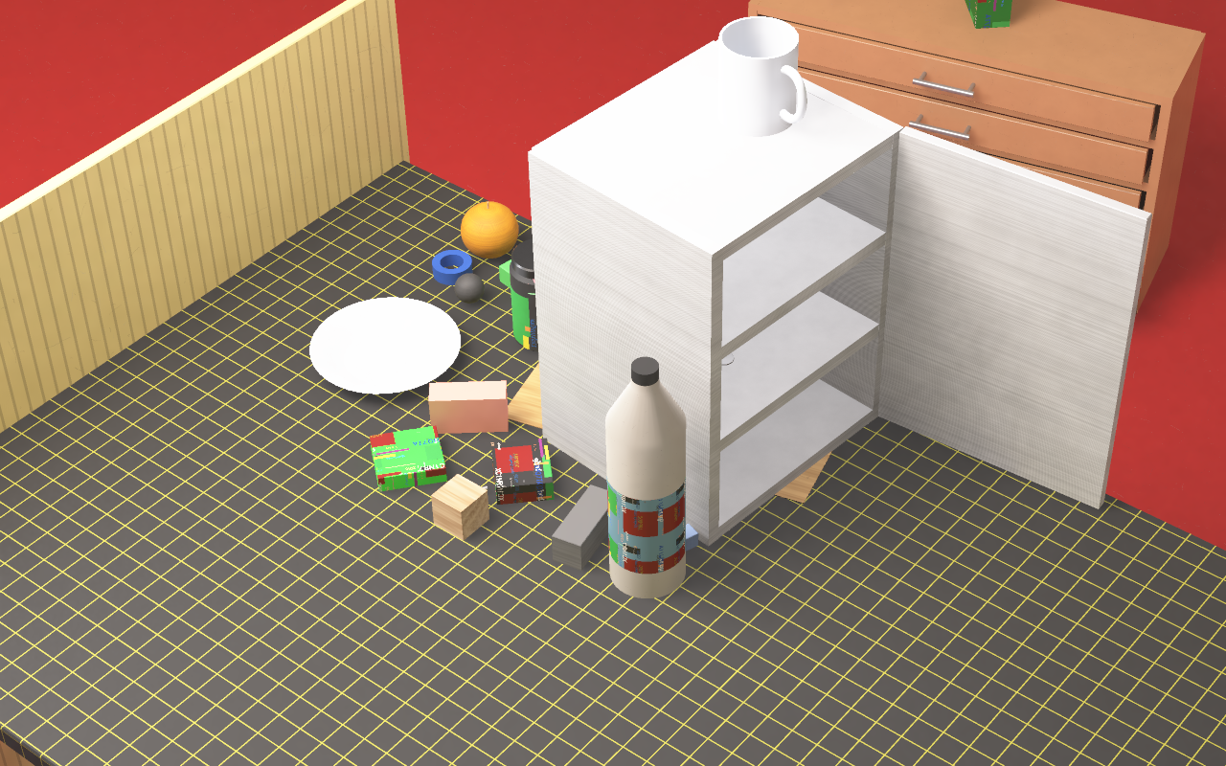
Check whether the distance from the camera to the block at (582, 529) is below 4 m.

Yes.

Where along the depth axis is the ball at (469, 288), counting from the camera (m)?

Approximately 2.98 m.

Is distance camera to the plate at (385, 345) smaller than 2 m?

No.

Say which is nearer to the lens: the surface at (553, 1) or the surface at (589, 690).

The surface at (589, 690).

Is the box at (522, 471) less than 5 m away from where the picture was taken?

Yes.

